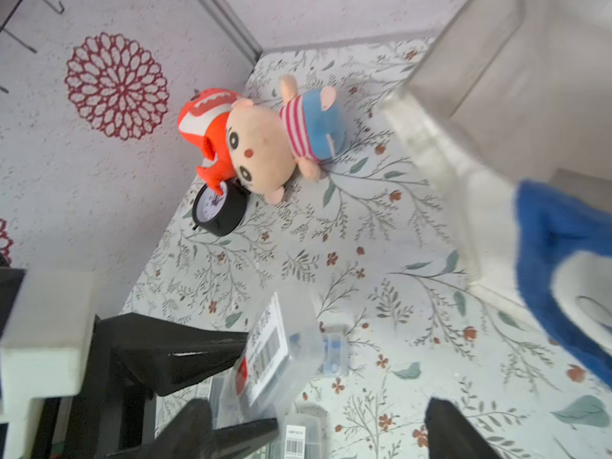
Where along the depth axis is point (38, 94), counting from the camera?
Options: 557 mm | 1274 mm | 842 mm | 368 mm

557 mm

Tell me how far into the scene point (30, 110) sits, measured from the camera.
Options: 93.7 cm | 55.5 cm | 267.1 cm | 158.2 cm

55.5 cm

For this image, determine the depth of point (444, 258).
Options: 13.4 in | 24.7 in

13.4 in

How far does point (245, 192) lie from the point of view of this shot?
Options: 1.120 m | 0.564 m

0.564 m

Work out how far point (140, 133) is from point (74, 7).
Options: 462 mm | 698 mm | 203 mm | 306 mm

203 mm

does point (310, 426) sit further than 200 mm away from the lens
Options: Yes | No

Yes

